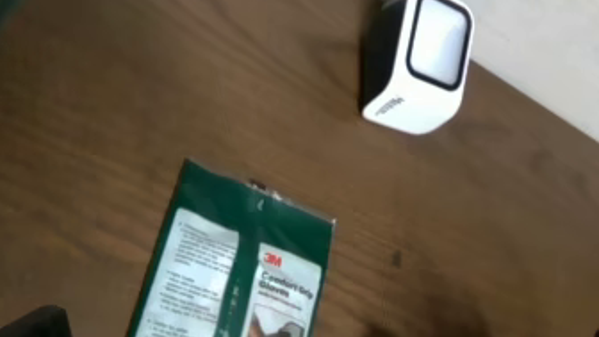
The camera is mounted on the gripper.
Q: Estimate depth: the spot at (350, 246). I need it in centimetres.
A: 51.0
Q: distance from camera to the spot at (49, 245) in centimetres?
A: 37.9
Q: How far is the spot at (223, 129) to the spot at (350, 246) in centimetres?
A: 15.0
